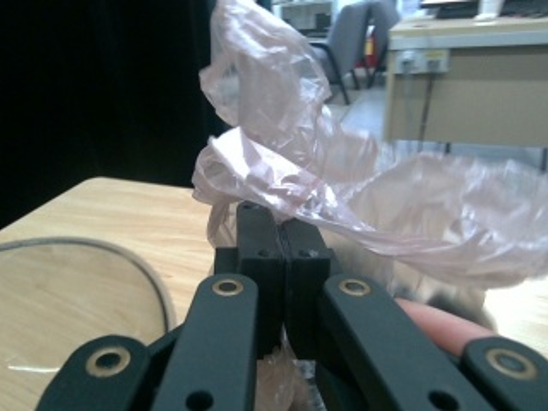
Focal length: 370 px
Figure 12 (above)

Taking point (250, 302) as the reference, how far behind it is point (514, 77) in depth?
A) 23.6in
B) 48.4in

B) 48.4in

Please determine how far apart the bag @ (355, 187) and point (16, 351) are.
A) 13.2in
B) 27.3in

A) 13.2in

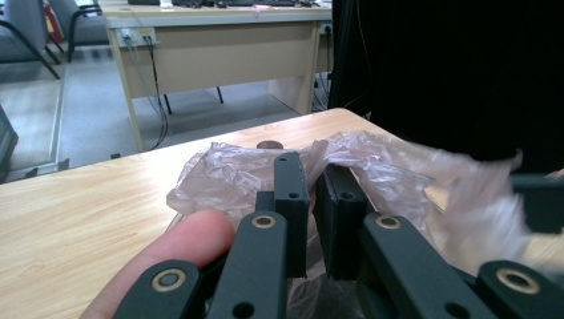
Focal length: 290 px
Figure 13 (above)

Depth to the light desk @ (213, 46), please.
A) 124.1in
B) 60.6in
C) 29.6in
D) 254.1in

B) 60.6in

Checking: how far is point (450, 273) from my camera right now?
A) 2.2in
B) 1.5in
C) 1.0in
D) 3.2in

A) 2.2in

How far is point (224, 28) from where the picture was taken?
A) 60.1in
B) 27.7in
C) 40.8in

A) 60.1in

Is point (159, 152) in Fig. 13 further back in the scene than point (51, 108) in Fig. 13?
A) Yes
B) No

B) No

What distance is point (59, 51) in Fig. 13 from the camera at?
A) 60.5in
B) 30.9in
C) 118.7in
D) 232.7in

C) 118.7in

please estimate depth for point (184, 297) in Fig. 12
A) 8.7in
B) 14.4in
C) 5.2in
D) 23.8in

B) 14.4in

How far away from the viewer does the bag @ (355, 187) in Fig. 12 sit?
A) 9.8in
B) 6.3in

B) 6.3in

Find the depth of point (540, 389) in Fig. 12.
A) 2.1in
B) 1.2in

A) 2.1in

